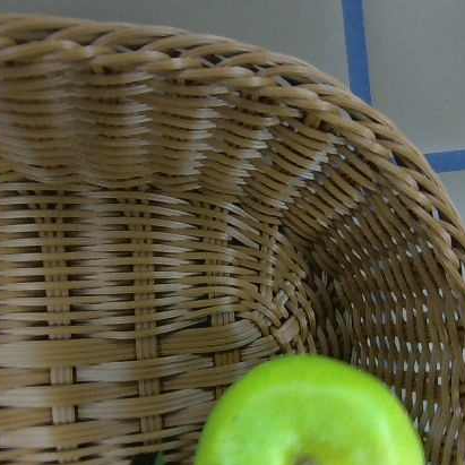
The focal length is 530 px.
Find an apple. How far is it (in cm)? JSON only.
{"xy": [310, 457], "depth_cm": 17.6}
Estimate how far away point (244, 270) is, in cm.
22.4
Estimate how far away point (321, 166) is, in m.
0.192
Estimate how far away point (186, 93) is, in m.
0.167
